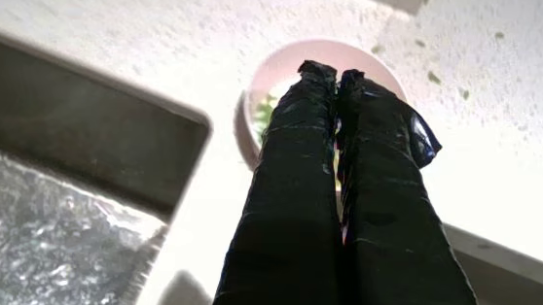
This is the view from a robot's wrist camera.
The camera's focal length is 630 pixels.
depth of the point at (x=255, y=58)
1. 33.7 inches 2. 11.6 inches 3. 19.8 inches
3.
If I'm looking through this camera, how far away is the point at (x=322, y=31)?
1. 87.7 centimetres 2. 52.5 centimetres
2.
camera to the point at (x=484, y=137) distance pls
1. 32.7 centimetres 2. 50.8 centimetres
2.
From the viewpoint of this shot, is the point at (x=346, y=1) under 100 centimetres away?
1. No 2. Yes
2.
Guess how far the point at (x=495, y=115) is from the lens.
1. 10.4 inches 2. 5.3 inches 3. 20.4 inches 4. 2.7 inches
3.
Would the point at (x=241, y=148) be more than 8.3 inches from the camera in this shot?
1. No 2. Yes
2.
